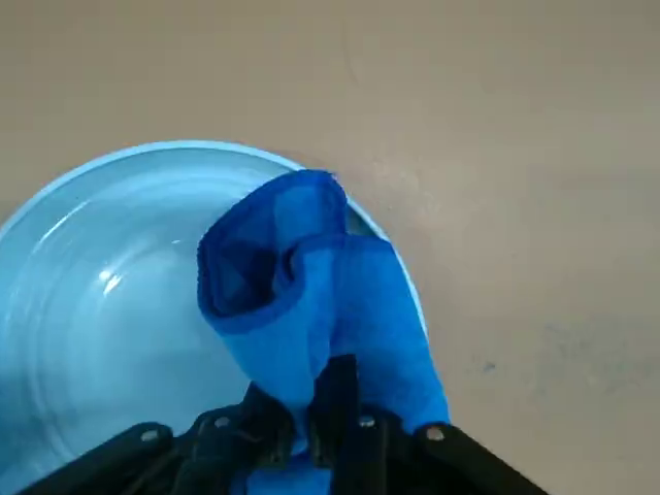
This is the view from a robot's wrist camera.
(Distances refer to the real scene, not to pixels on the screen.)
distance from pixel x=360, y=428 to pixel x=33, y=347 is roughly 16.3 cm
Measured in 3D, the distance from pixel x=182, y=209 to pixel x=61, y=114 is 7.0 cm.
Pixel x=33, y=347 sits 17.5 cm from the camera.
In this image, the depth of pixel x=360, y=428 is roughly 9.1 cm.
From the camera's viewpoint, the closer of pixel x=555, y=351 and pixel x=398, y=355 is pixel x=398, y=355.
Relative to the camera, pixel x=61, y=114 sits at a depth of 17.9 cm.
